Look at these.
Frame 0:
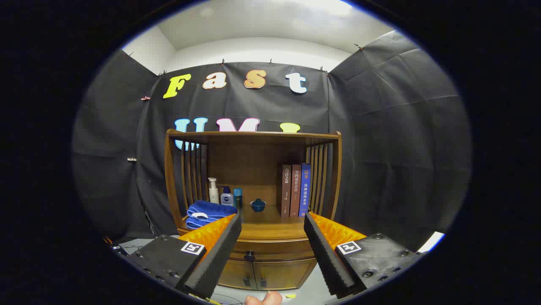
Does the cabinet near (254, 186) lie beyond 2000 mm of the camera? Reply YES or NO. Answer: NO.
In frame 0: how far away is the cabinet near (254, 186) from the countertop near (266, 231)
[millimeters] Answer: 309
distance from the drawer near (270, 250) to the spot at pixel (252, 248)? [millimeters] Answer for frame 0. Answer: 61
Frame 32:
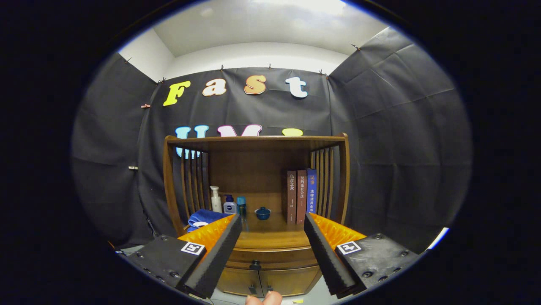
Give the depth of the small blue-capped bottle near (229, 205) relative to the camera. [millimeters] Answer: 557
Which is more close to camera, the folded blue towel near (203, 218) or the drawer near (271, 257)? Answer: drawer
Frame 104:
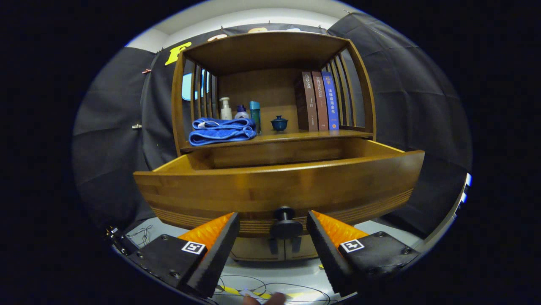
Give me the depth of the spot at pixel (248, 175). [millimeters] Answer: 146
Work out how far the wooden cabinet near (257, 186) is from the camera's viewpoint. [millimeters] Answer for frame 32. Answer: 676
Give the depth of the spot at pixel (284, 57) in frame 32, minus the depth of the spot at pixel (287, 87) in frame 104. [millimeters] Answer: 613
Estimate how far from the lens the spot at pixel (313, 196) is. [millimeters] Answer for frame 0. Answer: 564
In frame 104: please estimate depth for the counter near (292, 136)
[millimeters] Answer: 335
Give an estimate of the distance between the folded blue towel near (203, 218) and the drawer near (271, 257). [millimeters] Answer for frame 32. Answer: 281
